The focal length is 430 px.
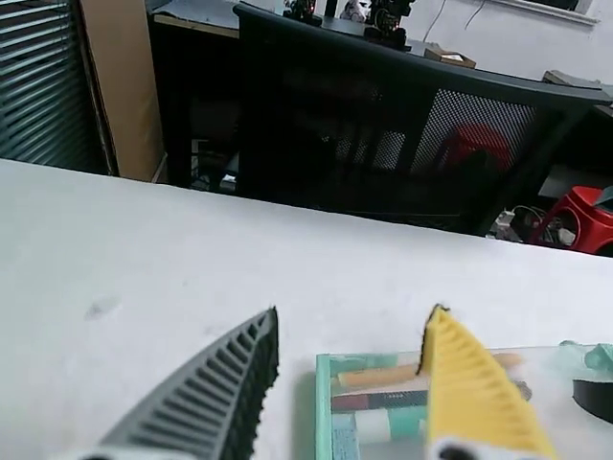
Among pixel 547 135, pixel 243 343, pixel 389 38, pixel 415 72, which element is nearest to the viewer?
pixel 243 343

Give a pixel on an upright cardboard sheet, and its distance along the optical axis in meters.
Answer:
[120, 86], 1.024 meters

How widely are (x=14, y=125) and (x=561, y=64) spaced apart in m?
2.187

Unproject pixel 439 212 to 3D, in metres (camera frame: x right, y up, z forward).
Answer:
(0.210, 0.028, 0.686)

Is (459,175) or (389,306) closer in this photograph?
(389,306)

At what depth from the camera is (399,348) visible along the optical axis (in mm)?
364

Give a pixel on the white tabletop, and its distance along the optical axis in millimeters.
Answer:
[192,260], 407 millimeters

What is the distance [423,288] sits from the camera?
1.439ft

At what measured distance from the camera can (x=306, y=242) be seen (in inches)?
18.30

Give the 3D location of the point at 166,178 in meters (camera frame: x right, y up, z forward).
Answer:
(-0.463, 0.169, 1.426)

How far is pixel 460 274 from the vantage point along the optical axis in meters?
0.472

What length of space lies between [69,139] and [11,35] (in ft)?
0.752

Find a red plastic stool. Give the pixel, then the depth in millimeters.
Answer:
[579, 216], 1571 millimeters

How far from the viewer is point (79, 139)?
0.920 meters

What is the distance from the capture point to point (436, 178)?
2.106 feet

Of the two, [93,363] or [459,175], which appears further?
[459,175]

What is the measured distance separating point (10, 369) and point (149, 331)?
3.54 inches

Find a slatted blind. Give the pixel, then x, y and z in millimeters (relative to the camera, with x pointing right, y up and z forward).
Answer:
(34, 78), at (-481, 268, 763)

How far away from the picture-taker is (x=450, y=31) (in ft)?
6.215

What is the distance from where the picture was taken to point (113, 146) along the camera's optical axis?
0.988 meters

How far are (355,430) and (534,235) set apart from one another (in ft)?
5.858
